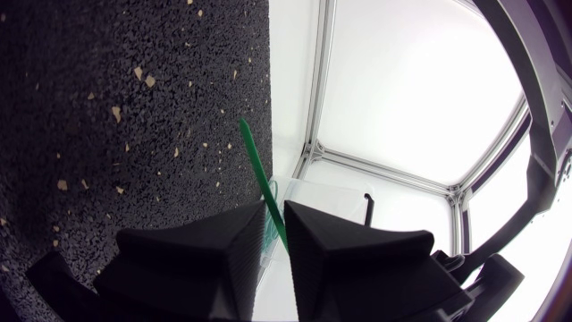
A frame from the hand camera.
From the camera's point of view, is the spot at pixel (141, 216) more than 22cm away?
No

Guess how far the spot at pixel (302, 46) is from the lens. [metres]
Approximately 0.348m

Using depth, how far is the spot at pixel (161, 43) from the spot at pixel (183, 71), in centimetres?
Approximately 2.4cm

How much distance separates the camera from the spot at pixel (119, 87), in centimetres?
Approximately 6.3cm

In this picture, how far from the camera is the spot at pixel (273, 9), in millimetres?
Approximately 182mm

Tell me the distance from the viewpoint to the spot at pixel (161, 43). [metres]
Approximately 0.076m

